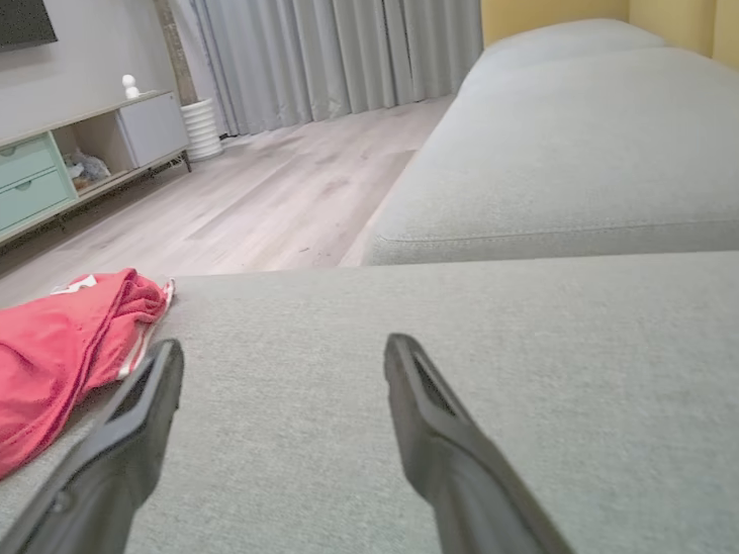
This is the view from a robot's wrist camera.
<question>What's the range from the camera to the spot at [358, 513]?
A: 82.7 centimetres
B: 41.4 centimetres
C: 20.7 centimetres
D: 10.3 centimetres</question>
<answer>C</answer>
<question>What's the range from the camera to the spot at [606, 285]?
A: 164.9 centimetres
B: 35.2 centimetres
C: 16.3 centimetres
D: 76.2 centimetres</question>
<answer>B</answer>
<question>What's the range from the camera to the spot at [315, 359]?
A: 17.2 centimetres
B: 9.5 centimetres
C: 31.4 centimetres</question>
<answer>C</answer>
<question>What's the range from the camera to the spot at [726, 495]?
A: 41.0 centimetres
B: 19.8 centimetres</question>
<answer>B</answer>
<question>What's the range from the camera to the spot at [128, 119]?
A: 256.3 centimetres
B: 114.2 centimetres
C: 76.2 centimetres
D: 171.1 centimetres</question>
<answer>A</answer>
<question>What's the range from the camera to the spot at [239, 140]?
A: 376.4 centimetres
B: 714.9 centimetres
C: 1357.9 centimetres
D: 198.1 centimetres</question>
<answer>A</answer>
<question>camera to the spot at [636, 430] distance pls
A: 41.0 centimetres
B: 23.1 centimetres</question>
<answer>B</answer>
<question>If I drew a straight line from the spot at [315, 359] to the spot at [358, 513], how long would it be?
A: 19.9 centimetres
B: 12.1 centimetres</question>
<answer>B</answer>
